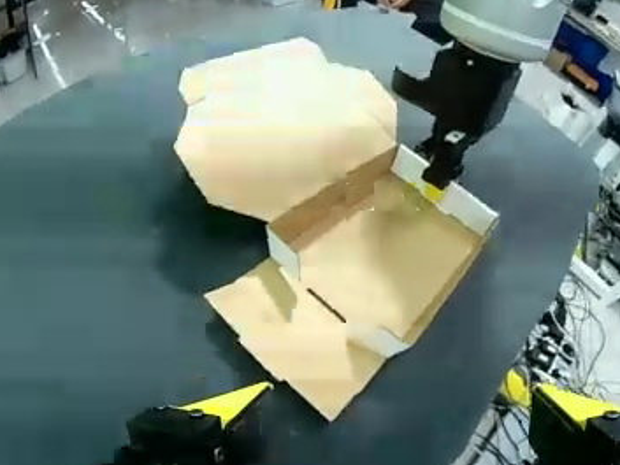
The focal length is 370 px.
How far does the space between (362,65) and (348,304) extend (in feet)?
1.462

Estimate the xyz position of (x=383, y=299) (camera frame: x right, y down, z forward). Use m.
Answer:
(0.065, 0.060, 0.323)

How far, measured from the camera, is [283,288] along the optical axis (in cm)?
31.5

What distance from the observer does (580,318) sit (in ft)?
4.113

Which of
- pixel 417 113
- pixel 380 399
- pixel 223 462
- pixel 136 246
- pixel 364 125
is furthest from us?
pixel 417 113

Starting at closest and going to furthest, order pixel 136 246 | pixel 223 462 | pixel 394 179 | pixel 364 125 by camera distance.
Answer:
pixel 223 462 < pixel 136 246 < pixel 364 125 < pixel 394 179

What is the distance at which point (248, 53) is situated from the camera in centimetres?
35.7

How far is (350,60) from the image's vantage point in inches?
23.38

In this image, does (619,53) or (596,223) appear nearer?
(596,223)

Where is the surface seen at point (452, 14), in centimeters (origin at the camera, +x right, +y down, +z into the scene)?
(9.6, -16.8, 23.2)

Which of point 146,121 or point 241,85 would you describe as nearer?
point 241,85

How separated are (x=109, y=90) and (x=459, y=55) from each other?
0.467 m

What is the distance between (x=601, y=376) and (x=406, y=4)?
5.929ft

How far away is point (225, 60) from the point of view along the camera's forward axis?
0.343 metres

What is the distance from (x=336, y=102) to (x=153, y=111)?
24.4 cm

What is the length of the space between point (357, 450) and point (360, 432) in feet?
0.048

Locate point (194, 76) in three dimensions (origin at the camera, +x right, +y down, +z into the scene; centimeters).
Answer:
(-11.8, -14.7, 32.3)

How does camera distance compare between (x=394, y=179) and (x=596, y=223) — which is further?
(x=596, y=223)

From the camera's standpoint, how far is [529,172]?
494 mm

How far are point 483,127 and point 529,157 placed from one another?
12.23 inches

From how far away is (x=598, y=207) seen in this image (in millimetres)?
1616

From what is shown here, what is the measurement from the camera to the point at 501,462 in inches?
31.11

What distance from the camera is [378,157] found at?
37.8 cm
